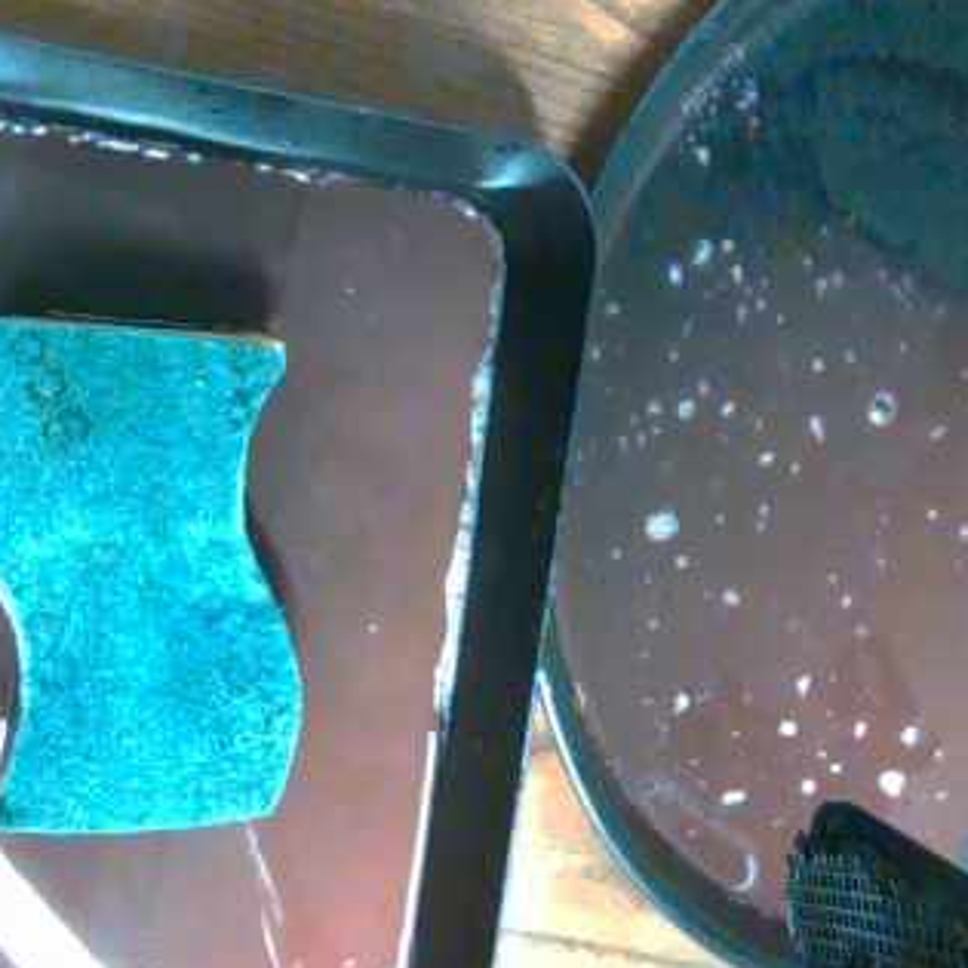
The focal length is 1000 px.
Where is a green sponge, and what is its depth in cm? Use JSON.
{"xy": [99, 416], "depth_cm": 21.4}
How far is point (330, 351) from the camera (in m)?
0.257
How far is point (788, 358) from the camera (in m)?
0.295
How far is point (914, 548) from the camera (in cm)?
32.2
